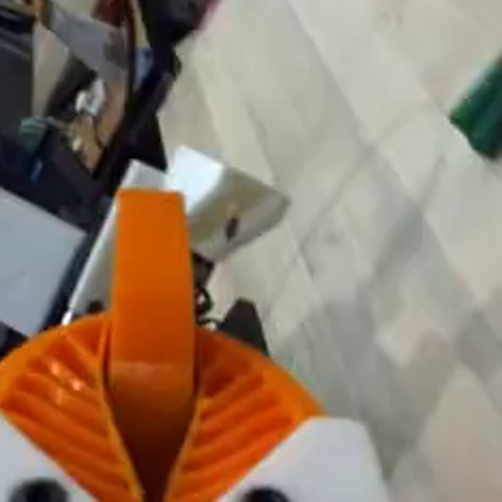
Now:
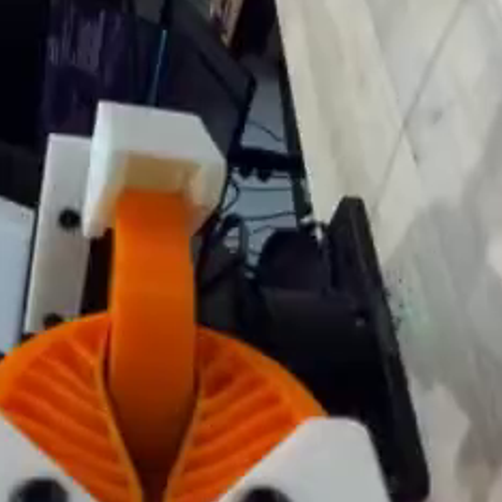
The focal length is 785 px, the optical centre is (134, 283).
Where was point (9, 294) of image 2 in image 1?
[47, 291]
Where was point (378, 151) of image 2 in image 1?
[274, 266]
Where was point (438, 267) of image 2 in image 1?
[329, 350]
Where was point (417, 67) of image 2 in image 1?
[314, 206]
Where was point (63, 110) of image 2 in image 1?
out of view
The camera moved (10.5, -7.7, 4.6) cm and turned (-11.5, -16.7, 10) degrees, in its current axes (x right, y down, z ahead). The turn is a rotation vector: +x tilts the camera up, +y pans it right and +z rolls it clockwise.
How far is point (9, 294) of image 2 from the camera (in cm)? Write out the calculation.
Match in image 1: (47, 291)
Lens distortion: small
Without the rotation = (47, 291) rotated by (11.5, 16.7, -10) degrees = (266, 126)
Disparity in x = 266 - 9 = 257 px
Pixels from centre = 266 - 134 = 132 px
Depth = (focal length * move right - pixels from centre * move ahead) / disparity = (785 * 10.5 - 132 * 4.6) / 257 = (8242.5 - 607.2) / 257 = 7635.3 / 257 = 29.7 cm
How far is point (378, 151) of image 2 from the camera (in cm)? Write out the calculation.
Match in image 1: (274, 266)
Lens distortion: small
Without the rotation = (274, 266) rotated by (11.5, 16.7, -10) degrees = (518, 45)
Disparity in x = 518 - 378 = 140 px
Pixels from centre = 518 - 134 = 384 px
Depth = (focal length * move right - pixels from centre * move ahead) / disparity = (785 * 10.5 - 384 * 4.6) / 140 = (8242.5 - 1766.4) / 140 = 6476.1 / 140 = 46.3 cm
